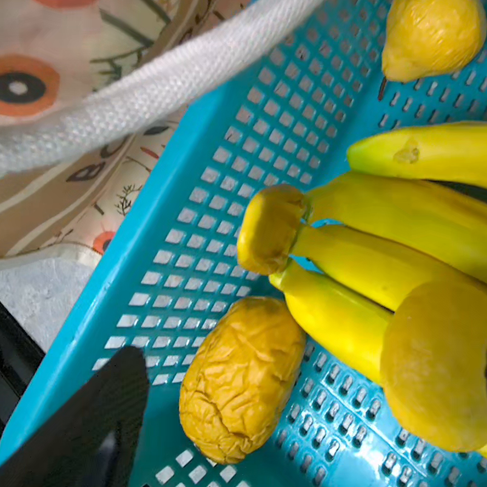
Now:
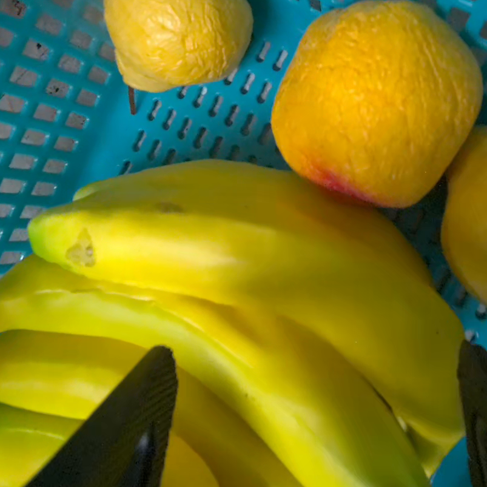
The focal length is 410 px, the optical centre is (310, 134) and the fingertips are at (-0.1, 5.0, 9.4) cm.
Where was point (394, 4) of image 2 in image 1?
out of view
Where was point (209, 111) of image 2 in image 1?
[439, 99]
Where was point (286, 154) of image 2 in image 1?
out of view
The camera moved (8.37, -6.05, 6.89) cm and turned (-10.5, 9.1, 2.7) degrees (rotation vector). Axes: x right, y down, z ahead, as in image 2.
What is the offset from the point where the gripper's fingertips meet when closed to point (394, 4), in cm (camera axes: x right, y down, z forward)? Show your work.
Same point in image 1: out of view, so can't triangulate
Depth ≈ 11.8 cm
Right of the camera ≈ 2.4 cm
Down from the camera ≈ -3.5 cm
Offset = (right, down, depth) - fingertips = (2.4, -3.5, 11.8) - (-0.1, 5.0, 9.4) = (2.5, -8.5, 2.4) cm
Between the fingers? no
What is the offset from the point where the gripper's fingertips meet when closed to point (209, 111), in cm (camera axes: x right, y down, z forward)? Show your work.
Same point in image 1: (439, 99)
Lens distortion: small
Without the rotation = (439, 99) rotated by (10.5, -9.1, -2.7) degrees = (370, 19)
Shift in x = 370 - 209 = 161 px
Pixels from centre = 370 - 310 = 60 px
Depth = (focal length · move right - pixels from centre · move ahead) / shift = (410 · 8.37 - 60 · 6.89) / 161 = (3431.7 - 413.4) / 161 = 3018.3 / 161 = 18.7 cm
Right of the camera = (x - centre x) · depth / focal length = (209 - 310) · 18.7 / 410 = -4.6 cm
Down from the camera = (y - centre y) · depth / focal length = (111 - 134) · 18.7 / 410 = -1.0 cm
Offset = (right, down, depth) - fingertips = (-4.6, -1.0, 18.7) - (-0.1, 5.0, 9.4) = (-4.5, -6.0, 9.3) cm
Between the fingers? no
